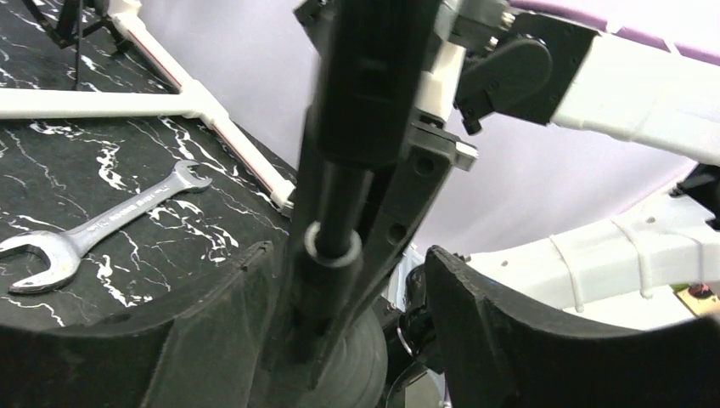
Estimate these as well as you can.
Measured from the fingertips, the white pipe at 25,104 is 347 millimetres away.
The distance from the fingertips to the silver wrench is 245 millimetres.
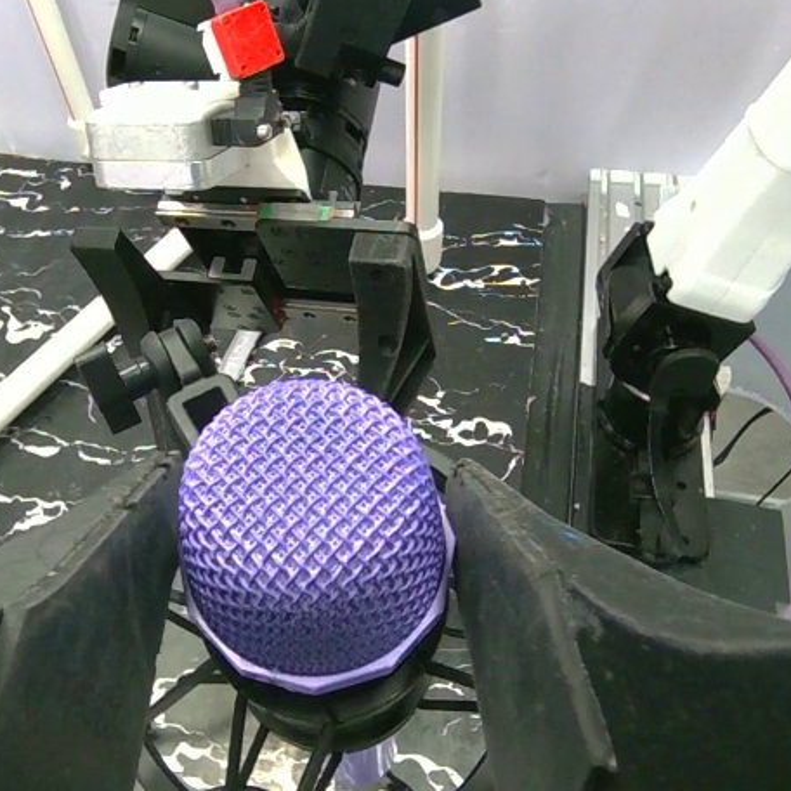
Measured from the fingertips, the microphone is 35 millimetres away.
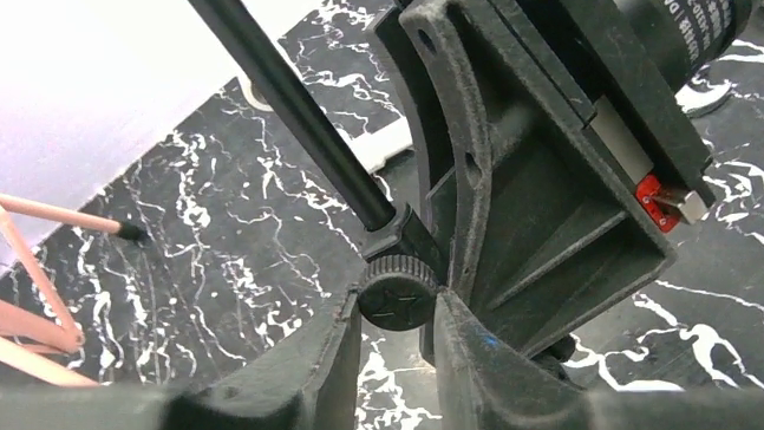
Measured from the fingertips, the rod at 226,17 is 93 millimetres away.
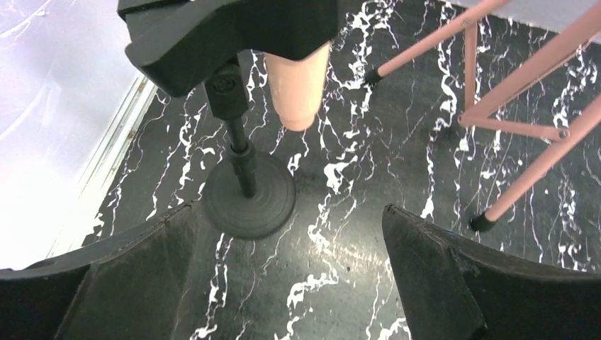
Measured from the fingertips, the peach plastic toy microphone at 295,77 is 65 millimetres away.
